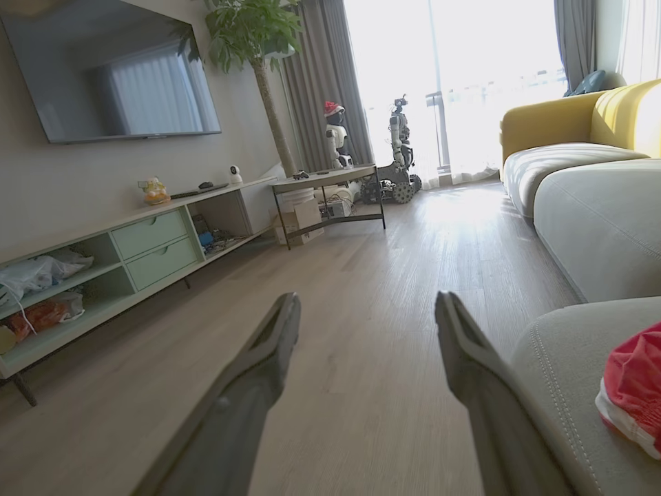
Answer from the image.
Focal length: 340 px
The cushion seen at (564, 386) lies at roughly 1 foot from the camera.
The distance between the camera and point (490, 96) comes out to 11 feet.
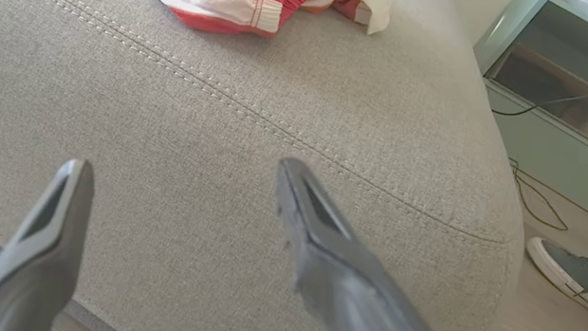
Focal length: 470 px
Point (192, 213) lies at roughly 1 foot from the camera.
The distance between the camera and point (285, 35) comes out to 1 foot.
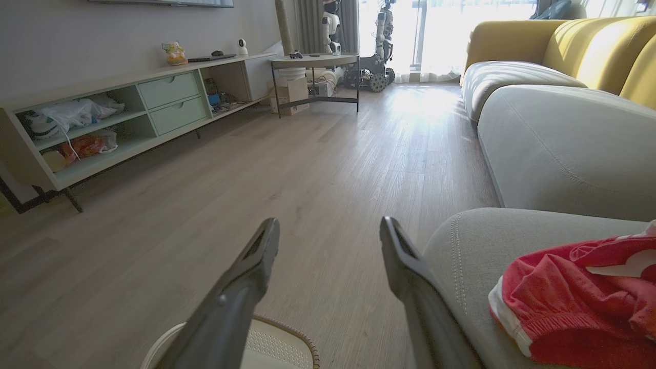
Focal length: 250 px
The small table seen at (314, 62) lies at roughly 6 feet from the camera.
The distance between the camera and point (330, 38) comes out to 10 feet.
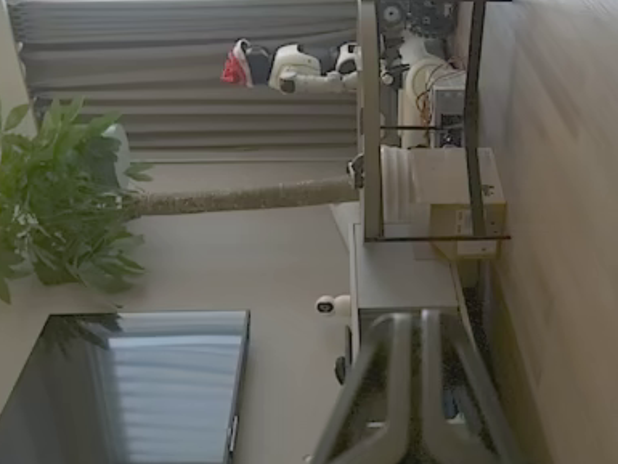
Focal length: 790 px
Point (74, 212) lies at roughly 12 feet from the camera.
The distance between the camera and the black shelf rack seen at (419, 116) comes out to 10 feet.
